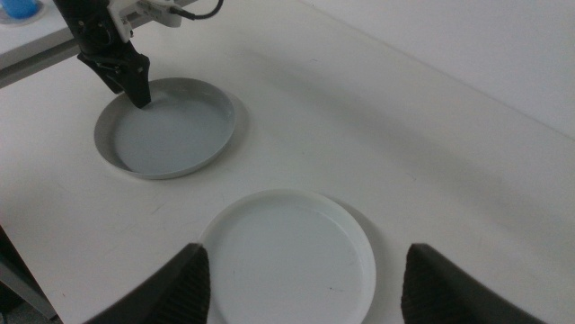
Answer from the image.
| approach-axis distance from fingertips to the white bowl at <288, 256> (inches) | 10.7 |
